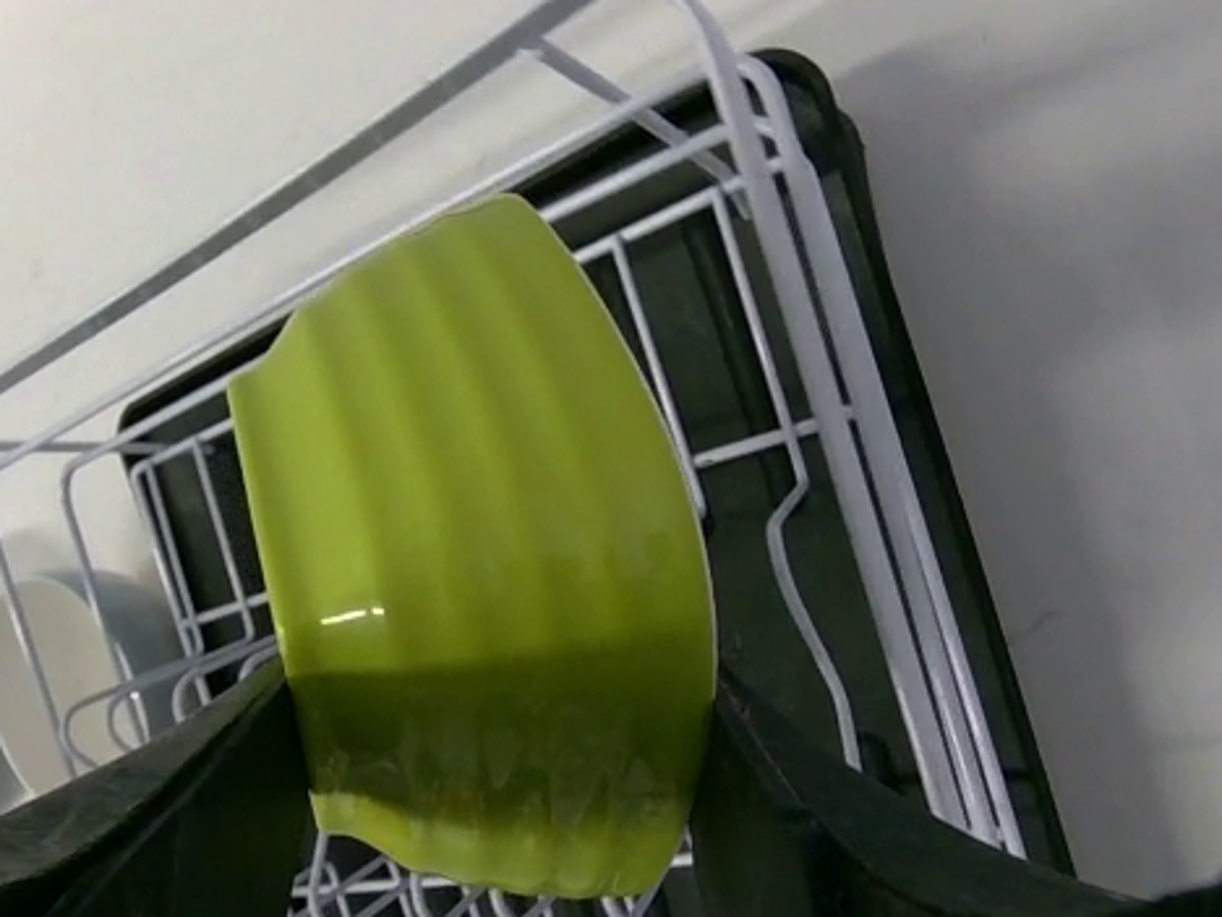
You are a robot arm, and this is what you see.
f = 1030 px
The actual length of the lime green bowl at (x=481, y=552) is close to 9.4 cm.
The range from the camera to the lime green bowl at (x=481, y=552) is 12.2 cm.
To grasp the lime green bowl at (x=481, y=552), the gripper must open about 5.3 cm.
